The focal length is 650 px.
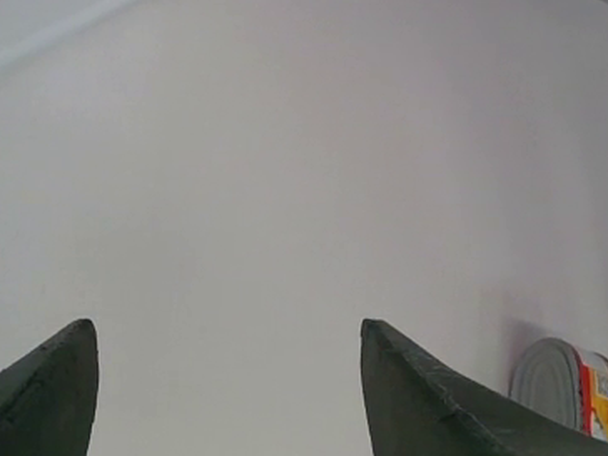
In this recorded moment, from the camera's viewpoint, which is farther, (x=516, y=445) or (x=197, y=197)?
(x=197, y=197)

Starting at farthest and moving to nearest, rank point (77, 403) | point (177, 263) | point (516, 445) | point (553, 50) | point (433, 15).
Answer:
1. point (553, 50)
2. point (433, 15)
3. point (177, 263)
4. point (77, 403)
5. point (516, 445)

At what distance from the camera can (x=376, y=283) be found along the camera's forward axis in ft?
1.62

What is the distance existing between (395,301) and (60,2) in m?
0.31

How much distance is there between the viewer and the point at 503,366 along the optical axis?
53.5 cm

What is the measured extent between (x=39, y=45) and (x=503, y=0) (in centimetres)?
51.7

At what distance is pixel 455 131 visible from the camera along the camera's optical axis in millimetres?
606

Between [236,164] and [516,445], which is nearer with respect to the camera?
[516,445]

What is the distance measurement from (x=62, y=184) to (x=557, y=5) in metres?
0.63

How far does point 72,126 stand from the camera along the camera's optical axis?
0.41m

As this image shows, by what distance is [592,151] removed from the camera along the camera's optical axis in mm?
712

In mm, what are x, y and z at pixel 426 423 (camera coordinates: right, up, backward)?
(18, -30, -100)

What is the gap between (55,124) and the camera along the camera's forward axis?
1.308 ft

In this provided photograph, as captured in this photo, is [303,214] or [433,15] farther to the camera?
[433,15]

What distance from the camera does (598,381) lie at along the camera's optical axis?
1.593ft

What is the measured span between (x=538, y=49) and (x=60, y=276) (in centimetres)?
57.6

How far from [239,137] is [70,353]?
0.36 m

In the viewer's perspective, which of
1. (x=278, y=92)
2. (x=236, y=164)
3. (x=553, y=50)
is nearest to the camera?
(x=236, y=164)

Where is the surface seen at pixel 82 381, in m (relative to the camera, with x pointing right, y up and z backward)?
(-0.046, -0.032, -0.129)

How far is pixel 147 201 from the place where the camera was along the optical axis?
16.36 inches

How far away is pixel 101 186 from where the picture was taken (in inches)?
15.81

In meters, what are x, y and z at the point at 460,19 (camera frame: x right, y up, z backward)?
(0.153, 0.207, -0.673)

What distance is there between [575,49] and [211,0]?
0.46 m
